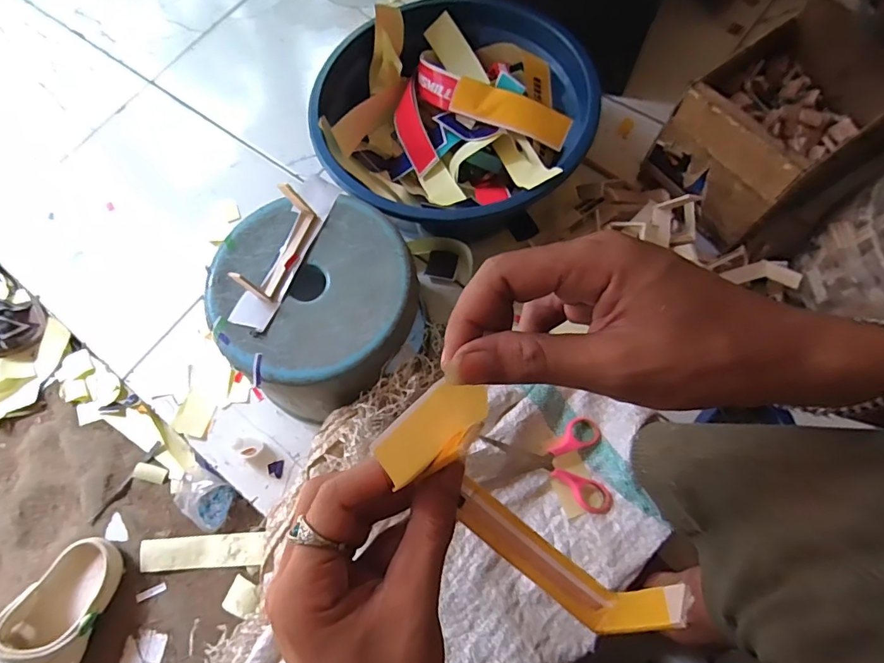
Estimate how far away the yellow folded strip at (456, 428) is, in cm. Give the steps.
Endpoints: (433, 383), (682, 628)
Physical size ≈ 15.5 cm
Apparent size = √((682 − 433)² + (628 − 383)²) = 349 px
Focal length ≈ 480 px
Depth = focal length × physical size ÷ apparent size = 480 × 15.5 ÷ 349 = 21.3 cm
